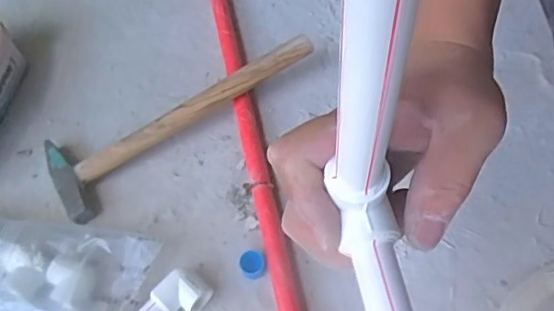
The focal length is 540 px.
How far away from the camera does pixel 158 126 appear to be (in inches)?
22.42

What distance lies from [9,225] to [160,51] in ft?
0.880

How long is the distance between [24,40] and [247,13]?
11.14 inches

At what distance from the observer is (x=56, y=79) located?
0.646 m

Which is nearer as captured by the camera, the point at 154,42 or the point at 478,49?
the point at 478,49

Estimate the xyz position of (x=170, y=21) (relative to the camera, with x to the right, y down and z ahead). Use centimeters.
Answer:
(-13.7, -17.1, 68.8)

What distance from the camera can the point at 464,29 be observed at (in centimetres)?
29.7

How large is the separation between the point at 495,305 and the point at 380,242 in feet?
0.973

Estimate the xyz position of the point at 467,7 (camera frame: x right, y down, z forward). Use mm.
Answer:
(106, -83, 299)

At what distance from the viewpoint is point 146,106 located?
2.026 ft

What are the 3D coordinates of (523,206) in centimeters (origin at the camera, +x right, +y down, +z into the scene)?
(24.2, 5.0, 52.8)

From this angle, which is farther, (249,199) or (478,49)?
(249,199)

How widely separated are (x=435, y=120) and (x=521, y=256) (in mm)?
318

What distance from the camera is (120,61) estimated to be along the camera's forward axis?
0.652m

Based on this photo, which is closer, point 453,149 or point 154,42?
point 453,149

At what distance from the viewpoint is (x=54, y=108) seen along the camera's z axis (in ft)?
2.049

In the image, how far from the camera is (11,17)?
699 millimetres

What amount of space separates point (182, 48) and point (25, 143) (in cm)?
21.1

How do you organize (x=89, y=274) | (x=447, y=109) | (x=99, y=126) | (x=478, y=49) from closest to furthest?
(x=447, y=109) < (x=478, y=49) < (x=89, y=274) < (x=99, y=126)

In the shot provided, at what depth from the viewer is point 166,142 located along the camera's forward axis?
584 mm

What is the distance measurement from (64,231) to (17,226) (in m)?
0.043

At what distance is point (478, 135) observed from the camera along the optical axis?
0.811 ft

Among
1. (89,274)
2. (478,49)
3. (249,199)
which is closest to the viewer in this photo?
(478,49)
